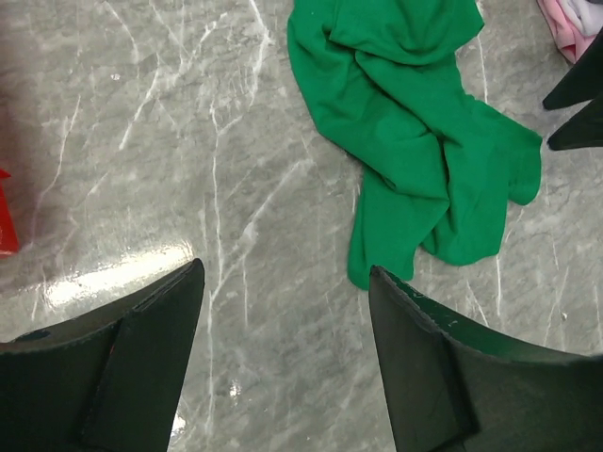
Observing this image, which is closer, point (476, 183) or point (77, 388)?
point (77, 388)

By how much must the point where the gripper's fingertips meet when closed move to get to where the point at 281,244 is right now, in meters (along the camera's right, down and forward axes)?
(-0.011, -0.003, 0.180)

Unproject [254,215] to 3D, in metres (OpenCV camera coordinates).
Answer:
(-0.040, -0.012, 0.328)

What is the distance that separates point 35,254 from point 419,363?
1.003 ft

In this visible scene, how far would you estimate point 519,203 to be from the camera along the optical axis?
38.9cm

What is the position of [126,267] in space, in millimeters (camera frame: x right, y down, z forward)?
(-140, 32, 297)

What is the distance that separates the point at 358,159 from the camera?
14.20 inches

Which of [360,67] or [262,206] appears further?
[360,67]

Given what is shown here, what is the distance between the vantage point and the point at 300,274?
0.329 meters

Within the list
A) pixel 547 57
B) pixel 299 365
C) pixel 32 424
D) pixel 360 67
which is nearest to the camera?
pixel 32 424

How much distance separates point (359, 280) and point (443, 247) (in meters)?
0.087

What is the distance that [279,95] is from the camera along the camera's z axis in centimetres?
35.3

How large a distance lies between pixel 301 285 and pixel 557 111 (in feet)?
1.224

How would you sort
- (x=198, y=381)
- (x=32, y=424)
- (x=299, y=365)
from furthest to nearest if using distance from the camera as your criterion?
(x=299, y=365), (x=198, y=381), (x=32, y=424)

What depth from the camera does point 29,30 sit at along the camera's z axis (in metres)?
0.310

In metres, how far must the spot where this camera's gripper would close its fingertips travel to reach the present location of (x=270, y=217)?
0.185

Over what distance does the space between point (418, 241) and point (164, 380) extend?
254mm

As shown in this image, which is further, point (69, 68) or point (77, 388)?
point (69, 68)

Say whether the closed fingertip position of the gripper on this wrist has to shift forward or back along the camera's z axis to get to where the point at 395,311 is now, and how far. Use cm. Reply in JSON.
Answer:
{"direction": "back", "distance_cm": 4.2}

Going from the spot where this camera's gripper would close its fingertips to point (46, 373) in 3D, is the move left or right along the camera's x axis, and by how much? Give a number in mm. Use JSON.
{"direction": "left", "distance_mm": 35}

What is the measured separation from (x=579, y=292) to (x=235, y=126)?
1.324 feet

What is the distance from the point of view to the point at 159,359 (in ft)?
0.341

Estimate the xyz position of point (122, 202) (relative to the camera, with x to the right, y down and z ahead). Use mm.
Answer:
(-148, -21, 304)

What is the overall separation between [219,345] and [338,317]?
0.106 m

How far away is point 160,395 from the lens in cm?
10.5

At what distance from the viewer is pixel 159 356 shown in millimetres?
104

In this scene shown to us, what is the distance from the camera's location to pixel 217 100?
0.338 metres
